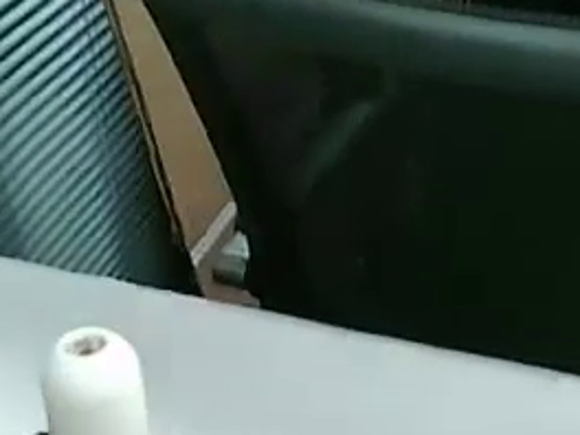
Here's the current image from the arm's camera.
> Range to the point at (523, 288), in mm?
Somewhere near 580 mm.
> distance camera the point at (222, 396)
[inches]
Looks like 21 in.
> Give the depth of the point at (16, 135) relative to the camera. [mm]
Around 1298 mm.
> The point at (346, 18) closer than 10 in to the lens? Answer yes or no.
No
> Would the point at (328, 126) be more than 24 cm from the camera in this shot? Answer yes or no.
Yes
